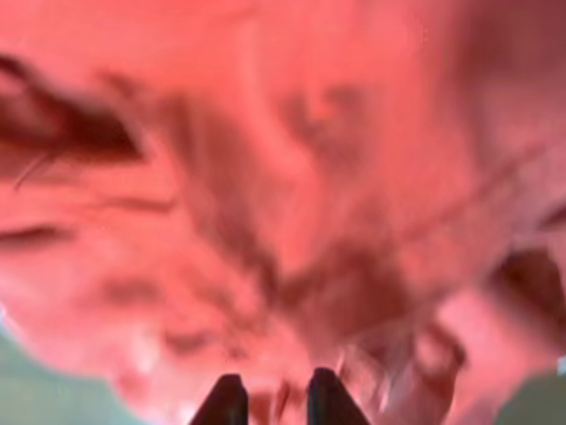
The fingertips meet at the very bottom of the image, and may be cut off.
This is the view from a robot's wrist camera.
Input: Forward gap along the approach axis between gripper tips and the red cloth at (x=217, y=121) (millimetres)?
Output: roughly 104 mm
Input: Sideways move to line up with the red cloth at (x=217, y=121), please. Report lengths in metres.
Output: left 0.018 m
